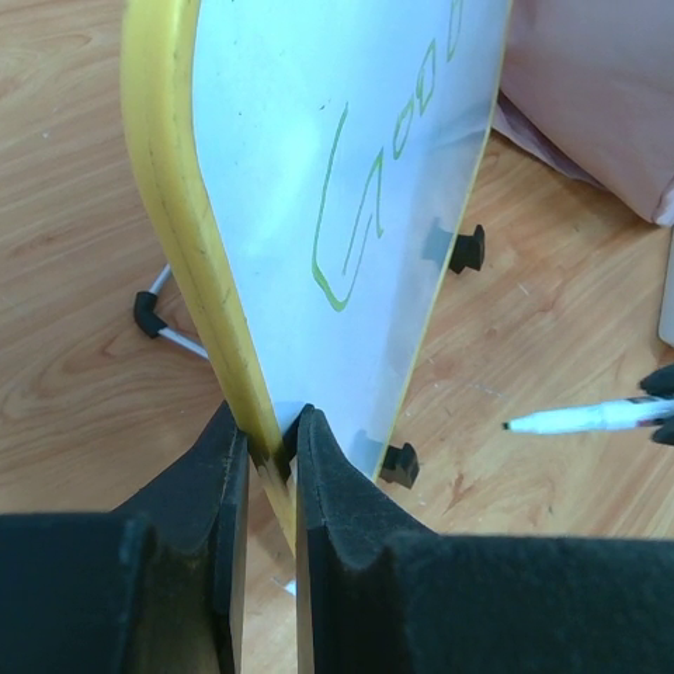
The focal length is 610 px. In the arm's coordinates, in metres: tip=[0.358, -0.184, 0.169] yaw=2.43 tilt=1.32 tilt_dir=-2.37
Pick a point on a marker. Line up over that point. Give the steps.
Marker: pixel (633, 413)
Spot straight below the gripper: (271, 418)
Error right in the image: about 0.121 m
Error up in the image: about 0.016 m
Image right, in the arm's axes = (cos(yaw), sin(yaw)) = (cos(2.43), sin(2.43)) = (-0.757, 0.653)
Image up, in the arm's axes = (-sin(yaw), cos(yaw)) = (-0.653, -0.757)
Move = error right * image right + error up * image up = 0.121 * (-0.757, 0.653) + 0.016 * (-0.653, -0.757) = (-0.102, 0.067) m
Target = tip + move = (0.358, -0.184) + (-0.102, 0.067) = (0.256, -0.117) m
Length of the move = sqrt((-0.102)^2 + 0.067^2) = 0.122 m
Lined up already (within 0.02 m)? 0.122 >= 0.02, so no
